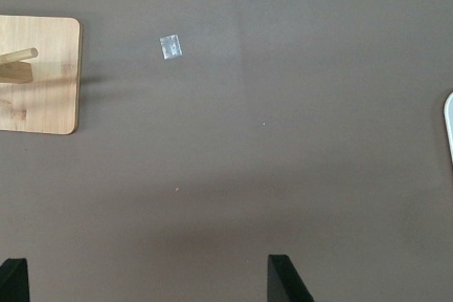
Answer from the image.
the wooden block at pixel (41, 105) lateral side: left
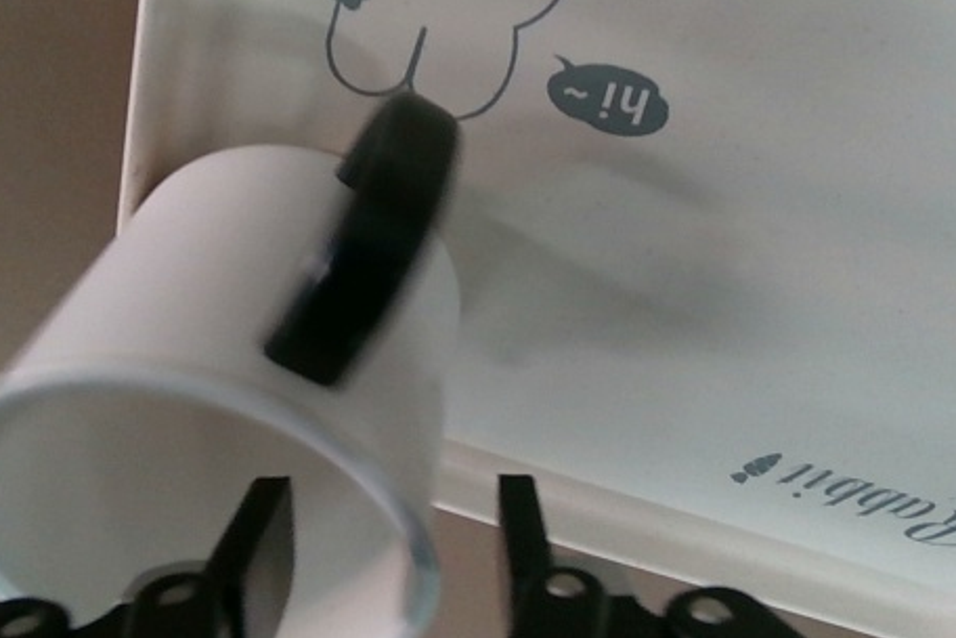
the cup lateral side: left
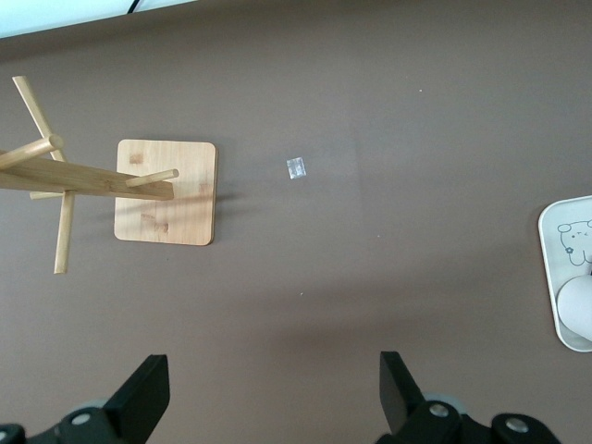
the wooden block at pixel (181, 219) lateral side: left
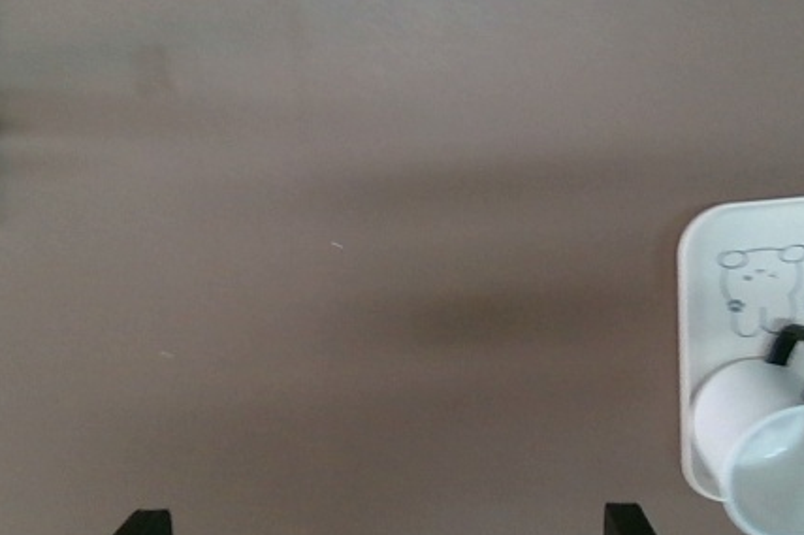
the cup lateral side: right
